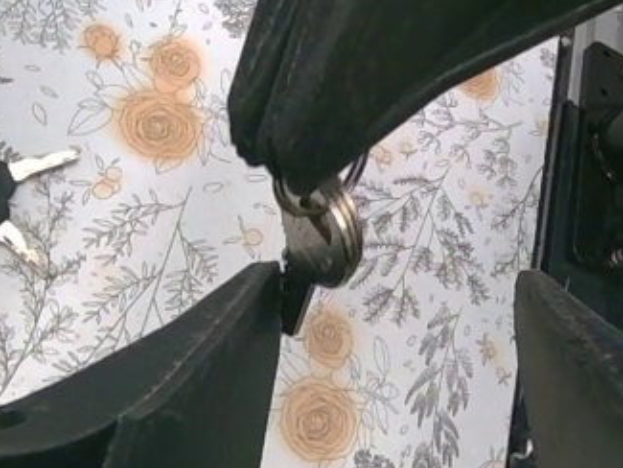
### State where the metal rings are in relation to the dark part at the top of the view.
The metal rings are just below the tip of the dark part at the top.

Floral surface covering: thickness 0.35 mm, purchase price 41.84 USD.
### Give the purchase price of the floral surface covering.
The purchase price of the floral surface covering is 41.84 USD.

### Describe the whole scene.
Black gripper parts reach in over a pale surface printed with orange roses and grey leafy sprigs. Metal rings and a silvery metal piece are in the middle of the view, by the tip of the upper dark part. Part of another black object with two light-coloured prongs shows at the left edge, and dark equipment is visible on the right.

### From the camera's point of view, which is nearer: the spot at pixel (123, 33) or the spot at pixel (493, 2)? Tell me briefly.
The closer one is the spot at pixel (493, 2).

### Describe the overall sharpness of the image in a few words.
Somewhat soft and grainy.

